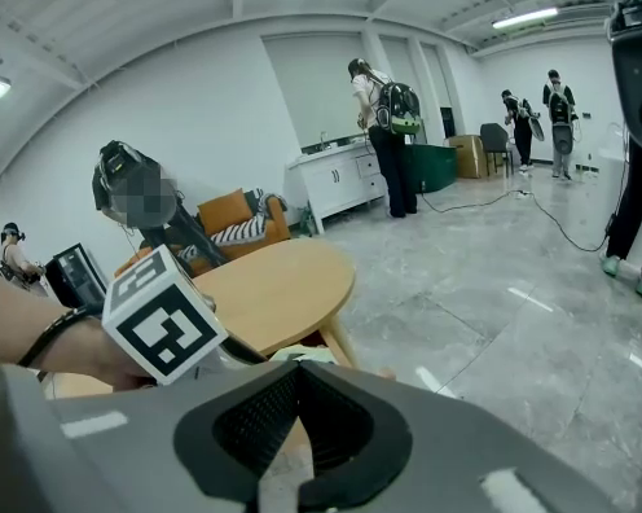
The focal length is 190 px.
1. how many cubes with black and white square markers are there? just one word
one
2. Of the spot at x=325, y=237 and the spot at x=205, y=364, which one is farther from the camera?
spot at x=325, y=237
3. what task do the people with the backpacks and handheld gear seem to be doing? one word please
unclear
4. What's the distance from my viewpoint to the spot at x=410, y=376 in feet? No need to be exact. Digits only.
2
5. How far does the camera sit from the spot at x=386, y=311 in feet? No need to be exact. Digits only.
3
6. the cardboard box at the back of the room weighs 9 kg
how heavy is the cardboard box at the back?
9 kg
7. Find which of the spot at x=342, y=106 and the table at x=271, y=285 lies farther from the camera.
spot at x=342, y=106
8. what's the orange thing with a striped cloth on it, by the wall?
a sofa
